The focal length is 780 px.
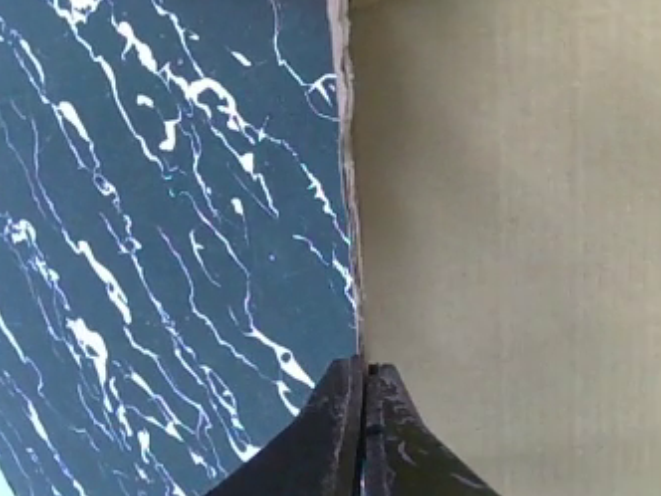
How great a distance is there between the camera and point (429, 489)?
82 mm

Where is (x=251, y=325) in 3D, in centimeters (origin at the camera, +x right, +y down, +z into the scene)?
(-3.3, 3.4, 33.7)

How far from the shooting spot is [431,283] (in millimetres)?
186

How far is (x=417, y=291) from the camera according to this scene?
0.609 ft

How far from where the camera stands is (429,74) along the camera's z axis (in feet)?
0.57

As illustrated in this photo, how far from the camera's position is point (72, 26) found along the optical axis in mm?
368

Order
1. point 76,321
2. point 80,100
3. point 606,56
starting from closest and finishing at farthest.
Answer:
point 606,56, point 80,100, point 76,321

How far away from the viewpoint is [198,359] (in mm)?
373

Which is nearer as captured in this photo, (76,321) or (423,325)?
(423,325)

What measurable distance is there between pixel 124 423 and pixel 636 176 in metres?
0.34

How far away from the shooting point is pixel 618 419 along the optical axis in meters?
0.20

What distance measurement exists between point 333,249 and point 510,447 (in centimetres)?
11.5

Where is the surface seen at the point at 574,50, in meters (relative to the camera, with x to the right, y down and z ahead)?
(0.056, -0.045, 0.175)

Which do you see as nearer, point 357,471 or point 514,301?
point 357,471

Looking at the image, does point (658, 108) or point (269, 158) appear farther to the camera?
point (269, 158)

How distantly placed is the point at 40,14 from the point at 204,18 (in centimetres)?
12.3

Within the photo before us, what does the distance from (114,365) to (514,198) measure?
0.31 metres

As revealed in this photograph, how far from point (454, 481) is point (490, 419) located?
0.375 ft

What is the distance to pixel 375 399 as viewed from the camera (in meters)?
0.12

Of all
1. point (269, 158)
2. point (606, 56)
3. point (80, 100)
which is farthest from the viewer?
point (80, 100)

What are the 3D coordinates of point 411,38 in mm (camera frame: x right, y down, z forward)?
(18, -46, 173)

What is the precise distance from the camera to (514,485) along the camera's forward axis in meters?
0.20

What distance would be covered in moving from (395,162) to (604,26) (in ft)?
0.18
